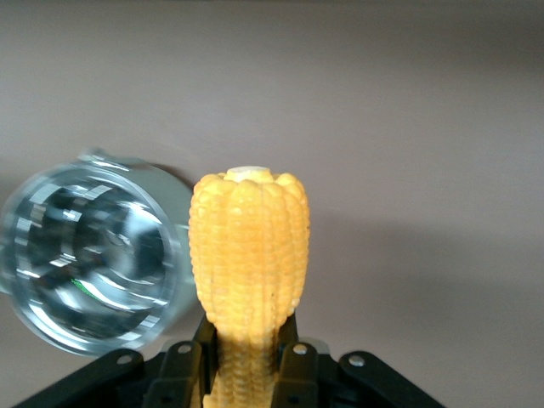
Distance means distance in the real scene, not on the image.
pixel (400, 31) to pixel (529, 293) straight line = 40.4 cm
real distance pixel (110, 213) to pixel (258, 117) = 25.4 cm
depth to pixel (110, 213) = 46.5 cm
